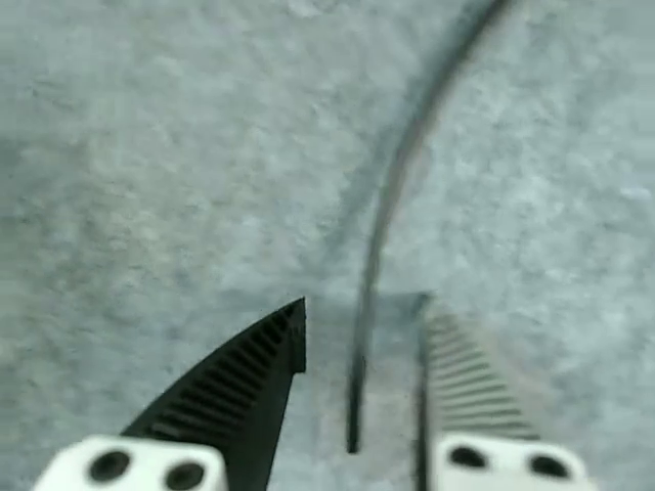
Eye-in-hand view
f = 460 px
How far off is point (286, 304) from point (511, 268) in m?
0.06 m or so.
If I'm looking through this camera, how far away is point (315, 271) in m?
I'd estimate 0.12 m.
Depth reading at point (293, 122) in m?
Roughly 0.11 m from the viewpoint.
